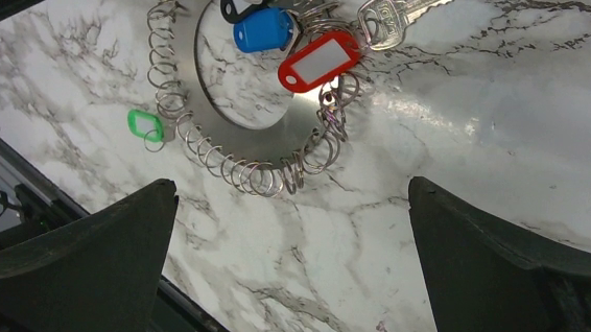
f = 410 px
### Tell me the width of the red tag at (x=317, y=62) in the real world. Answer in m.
0.022m

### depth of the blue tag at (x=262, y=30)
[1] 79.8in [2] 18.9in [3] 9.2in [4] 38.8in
3

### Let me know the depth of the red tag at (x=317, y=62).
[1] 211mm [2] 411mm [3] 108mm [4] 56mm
1

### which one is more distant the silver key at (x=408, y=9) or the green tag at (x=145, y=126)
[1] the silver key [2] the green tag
2

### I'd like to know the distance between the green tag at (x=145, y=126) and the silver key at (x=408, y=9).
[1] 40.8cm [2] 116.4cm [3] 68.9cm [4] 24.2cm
4

